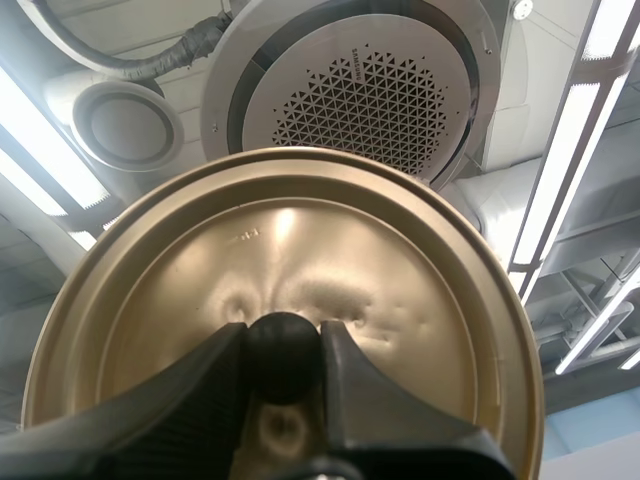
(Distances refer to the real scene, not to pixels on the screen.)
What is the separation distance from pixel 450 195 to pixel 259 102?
4.750ft

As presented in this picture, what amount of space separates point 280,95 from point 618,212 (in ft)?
6.926

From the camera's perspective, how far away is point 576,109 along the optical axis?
139.5 centimetres

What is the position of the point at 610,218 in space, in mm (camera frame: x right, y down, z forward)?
(1635, -118, 2221)

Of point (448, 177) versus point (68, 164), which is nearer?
point (68, 164)

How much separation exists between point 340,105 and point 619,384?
515.1 cm

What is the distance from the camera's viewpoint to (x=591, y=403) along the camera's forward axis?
14.865 feet

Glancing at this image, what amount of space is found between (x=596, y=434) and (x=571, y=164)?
13.967ft

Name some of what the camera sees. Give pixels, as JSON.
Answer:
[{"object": "lid", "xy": [300, 240]}, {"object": "knob", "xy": [283, 345]}]

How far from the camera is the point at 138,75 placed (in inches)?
46.30

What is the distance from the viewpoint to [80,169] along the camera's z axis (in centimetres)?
136.2

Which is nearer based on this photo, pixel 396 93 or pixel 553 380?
pixel 396 93

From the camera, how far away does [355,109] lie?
1.215 m

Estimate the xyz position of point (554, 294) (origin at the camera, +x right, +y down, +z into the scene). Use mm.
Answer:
(2254, 552, 3827)

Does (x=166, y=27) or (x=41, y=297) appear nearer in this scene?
(x=166, y=27)

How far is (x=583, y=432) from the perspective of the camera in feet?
14.396

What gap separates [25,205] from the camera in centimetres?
156.3

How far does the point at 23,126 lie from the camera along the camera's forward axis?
1211 millimetres
